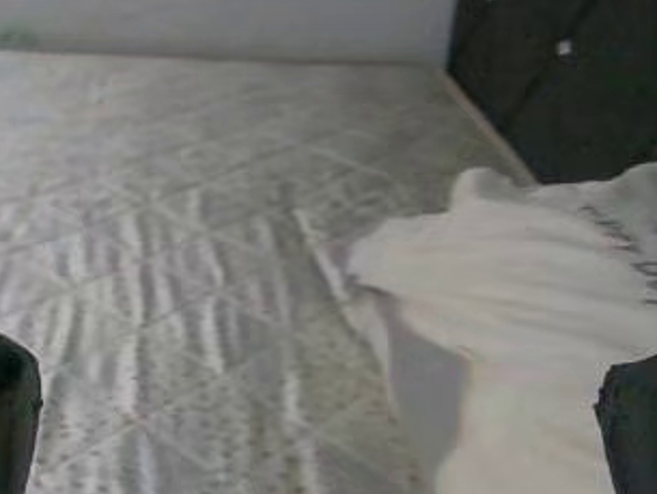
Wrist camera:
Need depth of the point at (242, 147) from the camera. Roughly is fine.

116 centimetres

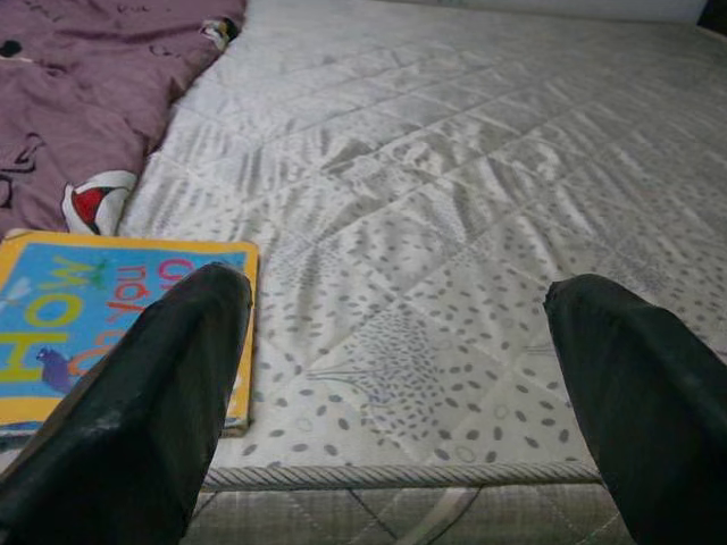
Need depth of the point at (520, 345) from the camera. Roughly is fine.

33 centimetres

